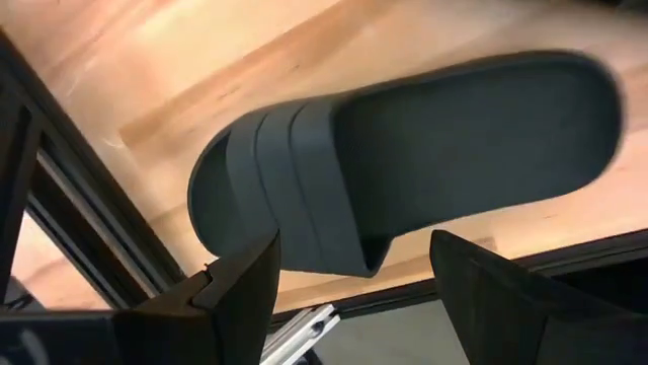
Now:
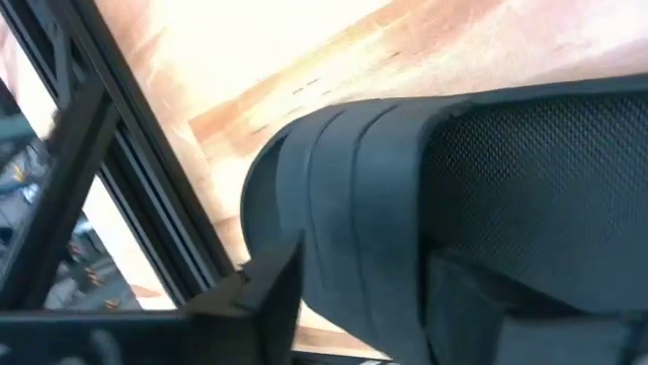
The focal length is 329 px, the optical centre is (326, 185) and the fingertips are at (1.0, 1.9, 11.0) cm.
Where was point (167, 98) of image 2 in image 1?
[91, 109]
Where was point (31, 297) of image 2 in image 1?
out of view
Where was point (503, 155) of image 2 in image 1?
[381, 131]
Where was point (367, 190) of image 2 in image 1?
[304, 158]
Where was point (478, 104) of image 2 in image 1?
[363, 95]
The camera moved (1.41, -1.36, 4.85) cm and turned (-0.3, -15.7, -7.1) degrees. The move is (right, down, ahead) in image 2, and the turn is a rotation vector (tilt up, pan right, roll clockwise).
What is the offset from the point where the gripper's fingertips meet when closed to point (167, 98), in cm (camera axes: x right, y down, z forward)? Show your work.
Match in image 1: (91, 109)
Lens distortion: small
Without the rotation = (91, 109) rotated by (0.3, 15.7, 7.1) degrees = (216, 98)
Parallax in x = 216 - 167 = 49 px
Pixels from centre = 216 - 326 = -110 px
Depth = (focal length × move right - pixels from centre × move ahead) / parallax = (329 × 1.41 - (-110) × 4.85) / 49 = (463.89 - (-533.5)) / 49 = 997.39 / 49 = 20.4 cm
Right of the camera = (x - centre x) × depth / focal length = (167 - 326) × 20.4 / 329 = -9.9 cm
Down from the camera = (y - centre y) × depth / focal length = (98 - 185) × 20.4 / 329 = -5.4 cm
Offset = (right, down, depth) - fingertips = (-9.9, -5.4, 20.4) - (1.0, 1.9, 11.0) = (-10.9, -7.3, 9.4) cm
If I closed now, would that point be between the fingertips? no
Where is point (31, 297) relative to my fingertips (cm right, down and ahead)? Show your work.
Match in image 1: out of view, so can't triangulate
Depth by eye ≈ 16.4 cm
Right of the camera ≈ -14.9 cm
Down from the camera ≈ 5.6 cm
Offset = (right, down, depth) - fingertips = (-14.9, 5.6, 16.4) - (1.0, 1.9, 11.0) = (-15.9, 3.7, 5.4) cm
If I closed now, would that point be between the fingertips? no
